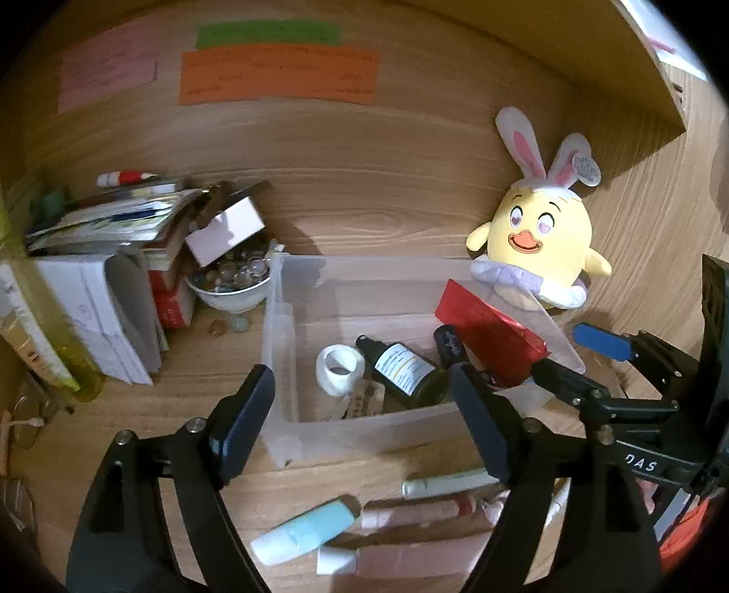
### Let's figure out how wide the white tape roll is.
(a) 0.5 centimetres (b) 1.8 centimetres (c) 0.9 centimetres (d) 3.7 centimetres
(d) 3.7 centimetres

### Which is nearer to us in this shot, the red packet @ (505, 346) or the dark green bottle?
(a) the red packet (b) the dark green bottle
(b) the dark green bottle

